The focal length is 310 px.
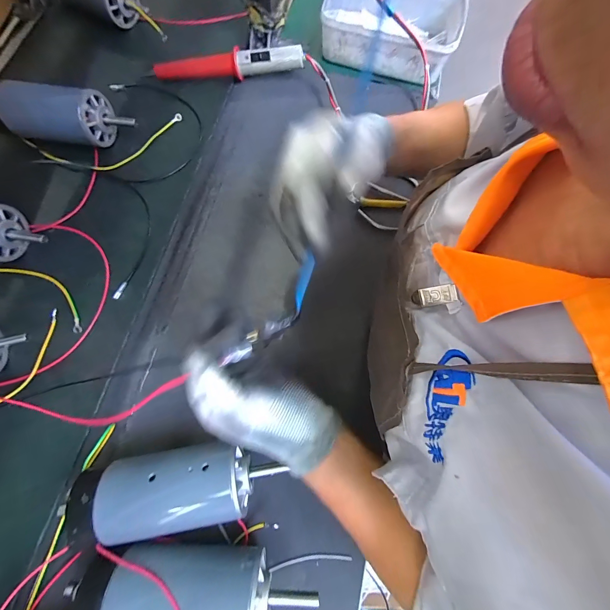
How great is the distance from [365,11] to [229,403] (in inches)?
28.41

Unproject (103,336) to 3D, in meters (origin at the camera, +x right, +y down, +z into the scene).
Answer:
(-0.260, 0.040, 0.398)

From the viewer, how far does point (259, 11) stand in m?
0.504

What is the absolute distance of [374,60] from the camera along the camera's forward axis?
1.690 feet

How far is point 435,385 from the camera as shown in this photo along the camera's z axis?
0.189 meters

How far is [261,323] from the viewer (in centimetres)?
41.2

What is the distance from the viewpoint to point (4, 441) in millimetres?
361

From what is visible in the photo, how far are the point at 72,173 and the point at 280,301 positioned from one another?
38.5 centimetres

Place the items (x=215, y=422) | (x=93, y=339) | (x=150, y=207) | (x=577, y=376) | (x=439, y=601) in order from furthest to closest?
(x=150, y=207) > (x=93, y=339) > (x=215, y=422) > (x=439, y=601) > (x=577, y=376)

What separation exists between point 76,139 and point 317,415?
0.541m

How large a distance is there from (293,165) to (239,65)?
0.399m

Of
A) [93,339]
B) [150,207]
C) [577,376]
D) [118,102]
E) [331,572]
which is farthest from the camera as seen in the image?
[118,102]

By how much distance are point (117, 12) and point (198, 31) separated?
5.48 inches

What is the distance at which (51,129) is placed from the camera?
45.7 cm

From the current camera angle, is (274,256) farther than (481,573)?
Yes

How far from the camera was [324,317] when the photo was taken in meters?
0.440

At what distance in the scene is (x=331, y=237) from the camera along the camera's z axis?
0.717ft

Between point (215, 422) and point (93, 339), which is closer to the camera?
point (215, 422)

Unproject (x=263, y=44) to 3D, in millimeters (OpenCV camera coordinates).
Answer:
(-73, -457, 540)

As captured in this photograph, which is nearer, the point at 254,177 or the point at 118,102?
the point at 254,177

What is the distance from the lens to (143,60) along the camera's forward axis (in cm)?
55.4

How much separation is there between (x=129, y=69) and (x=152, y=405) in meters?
0.575

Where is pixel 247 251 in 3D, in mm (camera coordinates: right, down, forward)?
(-81, -76, 435)
